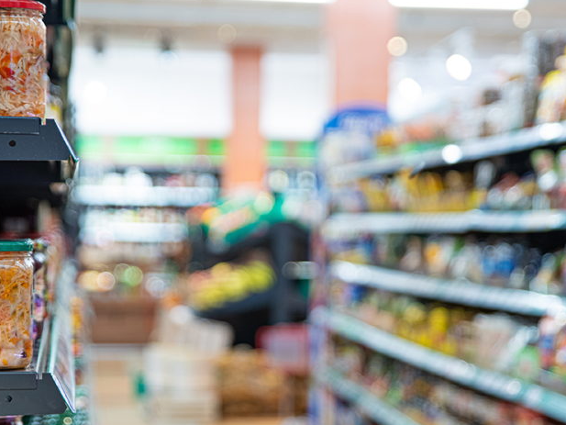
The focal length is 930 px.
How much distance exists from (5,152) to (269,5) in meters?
10.3

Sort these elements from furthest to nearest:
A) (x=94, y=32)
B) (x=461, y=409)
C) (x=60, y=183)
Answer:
(x=94, y=32) → (x=461, y=409) → (x=60, y=183)

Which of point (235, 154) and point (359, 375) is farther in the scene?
point (235, 154)

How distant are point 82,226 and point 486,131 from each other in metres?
5.27

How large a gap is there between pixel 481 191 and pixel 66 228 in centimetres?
315

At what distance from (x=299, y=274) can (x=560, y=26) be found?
5.52 meters

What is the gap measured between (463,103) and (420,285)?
0.98 metres

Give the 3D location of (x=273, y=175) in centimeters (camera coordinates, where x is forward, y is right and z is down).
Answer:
(1681, -16, -66)

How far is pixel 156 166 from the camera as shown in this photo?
16.0 m

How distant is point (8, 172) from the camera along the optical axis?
90.3 inches

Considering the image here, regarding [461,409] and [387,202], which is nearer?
[461,409]

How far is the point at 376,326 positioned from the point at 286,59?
10.2 m

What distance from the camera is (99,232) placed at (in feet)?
49.2

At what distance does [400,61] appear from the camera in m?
14.1

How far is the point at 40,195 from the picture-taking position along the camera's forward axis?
10.9ft

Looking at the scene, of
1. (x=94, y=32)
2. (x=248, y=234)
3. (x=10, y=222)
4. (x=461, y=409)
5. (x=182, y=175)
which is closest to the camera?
(x=10, y=222)

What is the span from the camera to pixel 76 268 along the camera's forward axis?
20.7ft

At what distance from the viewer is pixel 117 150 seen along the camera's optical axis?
51.7ft

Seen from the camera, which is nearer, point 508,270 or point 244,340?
point 508,270

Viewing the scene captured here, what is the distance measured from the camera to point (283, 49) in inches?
554

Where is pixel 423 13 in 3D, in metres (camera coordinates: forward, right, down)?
(11.72, 1.77, -2.51)

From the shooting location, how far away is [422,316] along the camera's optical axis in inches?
195

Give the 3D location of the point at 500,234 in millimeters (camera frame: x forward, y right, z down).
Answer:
(4509, 1068, 108)
